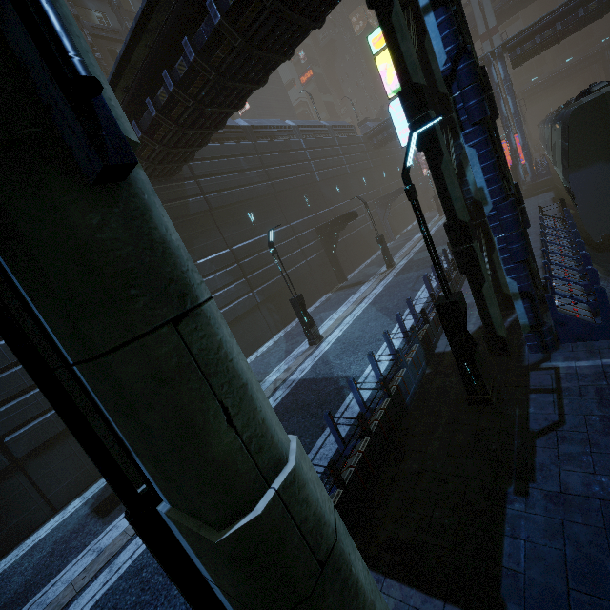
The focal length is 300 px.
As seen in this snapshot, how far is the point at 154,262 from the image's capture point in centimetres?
154

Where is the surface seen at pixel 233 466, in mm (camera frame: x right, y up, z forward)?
(-383, -871, 1644)

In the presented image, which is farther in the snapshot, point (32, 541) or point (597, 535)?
point (32, 541)

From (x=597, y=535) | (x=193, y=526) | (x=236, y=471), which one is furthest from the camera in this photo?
(x=597, y=535)

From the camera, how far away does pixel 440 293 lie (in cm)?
1191

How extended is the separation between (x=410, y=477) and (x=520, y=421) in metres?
2.36

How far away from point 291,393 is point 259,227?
12505mm

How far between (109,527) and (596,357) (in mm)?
12688

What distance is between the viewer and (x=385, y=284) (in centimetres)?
1883

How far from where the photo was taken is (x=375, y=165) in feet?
116

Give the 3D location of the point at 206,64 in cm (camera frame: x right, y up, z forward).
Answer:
(-289, 706, 895)

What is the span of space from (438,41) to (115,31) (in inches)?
1347

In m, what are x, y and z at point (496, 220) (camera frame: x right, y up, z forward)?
(4.10, 1.81, 6.55)

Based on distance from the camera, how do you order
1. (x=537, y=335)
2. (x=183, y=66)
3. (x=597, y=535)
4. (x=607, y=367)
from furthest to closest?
(x=183, y=66) → (x=537, y=335) → (x=607, y=367) → (x=597, y=535)

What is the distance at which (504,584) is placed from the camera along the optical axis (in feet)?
12.4

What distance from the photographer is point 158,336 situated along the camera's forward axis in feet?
4.88

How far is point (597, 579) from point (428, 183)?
49448 mm

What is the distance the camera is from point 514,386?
6.67 metres

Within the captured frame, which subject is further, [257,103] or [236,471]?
[257,103]

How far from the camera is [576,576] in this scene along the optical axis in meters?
3.57

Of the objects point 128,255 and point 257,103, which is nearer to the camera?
point 128,255

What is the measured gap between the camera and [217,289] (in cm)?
1656

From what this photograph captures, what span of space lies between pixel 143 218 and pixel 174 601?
717cm
